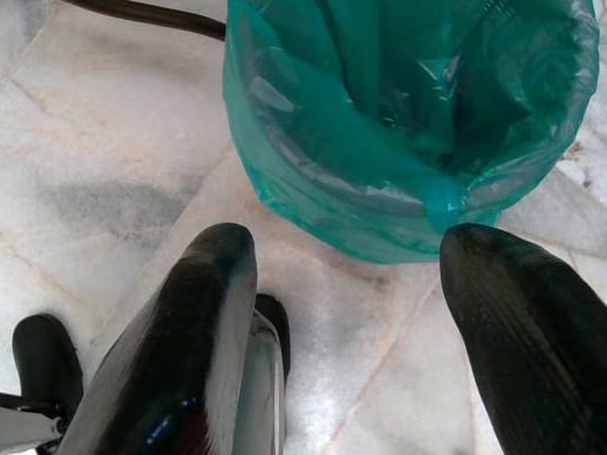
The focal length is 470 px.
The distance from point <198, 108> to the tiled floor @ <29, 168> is 9.8 inches.
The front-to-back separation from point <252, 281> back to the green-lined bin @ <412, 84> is 16.9 inches.
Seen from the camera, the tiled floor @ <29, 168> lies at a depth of 24.7 inches.
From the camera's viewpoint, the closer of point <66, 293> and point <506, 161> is point <506, 161>.
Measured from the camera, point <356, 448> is 23.7 inches away.
